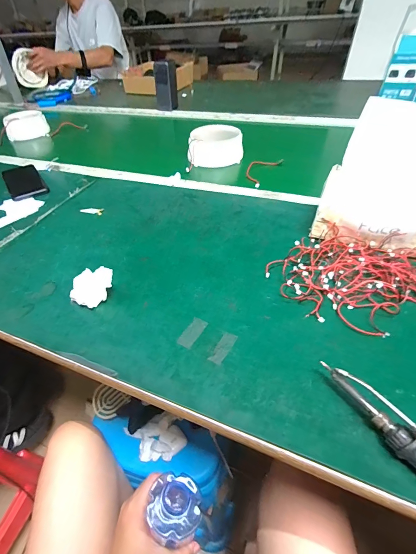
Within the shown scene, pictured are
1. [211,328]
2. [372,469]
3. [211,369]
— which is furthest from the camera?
[211,328]

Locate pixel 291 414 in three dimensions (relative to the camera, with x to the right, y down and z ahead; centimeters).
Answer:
(7.1, 12.1, 26.7)

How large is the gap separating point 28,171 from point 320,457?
2.512 feet

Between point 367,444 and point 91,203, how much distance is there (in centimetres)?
54.8

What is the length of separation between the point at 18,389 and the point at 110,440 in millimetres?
288

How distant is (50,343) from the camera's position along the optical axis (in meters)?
0.323

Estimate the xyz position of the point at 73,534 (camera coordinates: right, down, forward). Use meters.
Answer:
(-0.161, 0.307, 0.331)

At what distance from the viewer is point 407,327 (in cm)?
34.7

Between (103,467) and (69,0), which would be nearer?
(103,467)

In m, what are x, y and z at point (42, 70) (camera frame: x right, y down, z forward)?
(-0.776, -0.957, 1.336)

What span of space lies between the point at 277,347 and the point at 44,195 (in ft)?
1.798

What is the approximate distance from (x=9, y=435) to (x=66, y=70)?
1.784m

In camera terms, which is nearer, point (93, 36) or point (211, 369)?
point (211, 369)

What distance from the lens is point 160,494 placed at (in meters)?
0.312

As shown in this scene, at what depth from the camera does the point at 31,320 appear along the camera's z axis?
0.344m

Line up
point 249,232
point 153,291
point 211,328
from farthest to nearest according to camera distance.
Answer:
point 249,232
point 153,291
point 211,328

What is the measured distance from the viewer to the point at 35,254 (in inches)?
17.47

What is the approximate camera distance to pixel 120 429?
0.558 m

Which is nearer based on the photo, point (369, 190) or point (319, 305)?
point (319, 305)

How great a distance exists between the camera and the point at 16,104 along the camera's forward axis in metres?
1.122

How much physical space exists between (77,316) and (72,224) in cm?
22.6

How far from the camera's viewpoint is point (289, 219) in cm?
50.9

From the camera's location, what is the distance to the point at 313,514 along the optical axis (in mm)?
363
